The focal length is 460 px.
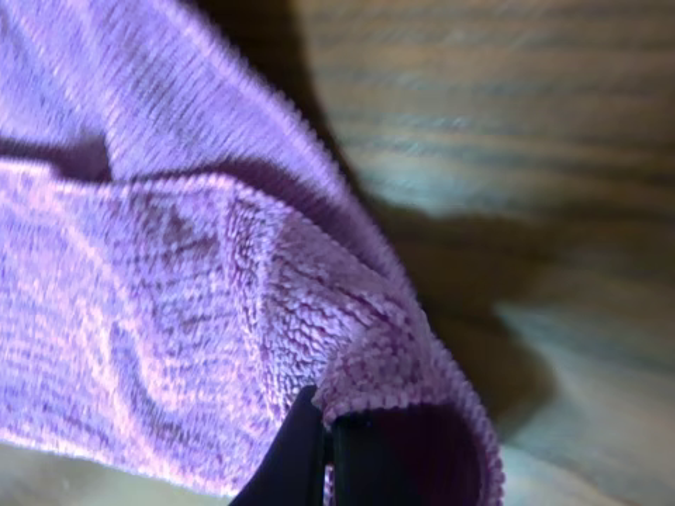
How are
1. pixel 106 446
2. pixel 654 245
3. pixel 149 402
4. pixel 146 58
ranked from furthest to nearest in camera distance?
pixel 106 446 → pixel 149 402 → pixel 146 58 → pixel 654 245

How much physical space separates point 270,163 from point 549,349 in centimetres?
7.4

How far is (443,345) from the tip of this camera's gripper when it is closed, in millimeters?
34

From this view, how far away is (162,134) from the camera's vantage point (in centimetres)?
11.9

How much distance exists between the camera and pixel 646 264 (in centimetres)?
8.2

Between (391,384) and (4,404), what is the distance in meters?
0.20

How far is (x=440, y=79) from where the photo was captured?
0.09 metres

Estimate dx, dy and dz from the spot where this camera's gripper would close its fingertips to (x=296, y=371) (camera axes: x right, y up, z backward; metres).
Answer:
(-0.006, 0.009, -0.004)

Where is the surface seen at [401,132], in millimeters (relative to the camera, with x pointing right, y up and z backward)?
(13, 25, -95)

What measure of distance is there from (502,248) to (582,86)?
1.28 inches

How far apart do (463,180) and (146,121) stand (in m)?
0.08

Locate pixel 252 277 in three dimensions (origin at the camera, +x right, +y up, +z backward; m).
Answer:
(-0.021, -0.006, -0.112)

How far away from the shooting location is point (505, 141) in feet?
0.28

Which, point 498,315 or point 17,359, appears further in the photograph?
point 17,359

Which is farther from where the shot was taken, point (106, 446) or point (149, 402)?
point (106, 446)

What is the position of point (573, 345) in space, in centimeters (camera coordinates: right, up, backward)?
(4.8, -1.9, -9.3)

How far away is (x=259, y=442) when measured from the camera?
134mm

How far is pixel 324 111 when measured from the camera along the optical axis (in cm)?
10.2

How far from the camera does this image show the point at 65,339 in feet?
0.57

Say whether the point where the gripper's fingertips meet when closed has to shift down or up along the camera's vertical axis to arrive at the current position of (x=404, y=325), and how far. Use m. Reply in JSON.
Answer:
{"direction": "up", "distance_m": 0.020}

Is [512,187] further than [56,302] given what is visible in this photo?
No

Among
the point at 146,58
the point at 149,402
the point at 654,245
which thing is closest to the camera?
the point at 654,245

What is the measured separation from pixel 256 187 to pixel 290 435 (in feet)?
0.21

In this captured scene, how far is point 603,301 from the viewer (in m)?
0.09

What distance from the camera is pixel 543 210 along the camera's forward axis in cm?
8.7

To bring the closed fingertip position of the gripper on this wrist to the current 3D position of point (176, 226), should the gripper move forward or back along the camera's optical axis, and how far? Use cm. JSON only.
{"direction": "forward", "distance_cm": 3.1}

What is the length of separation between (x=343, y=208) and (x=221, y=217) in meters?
0.03
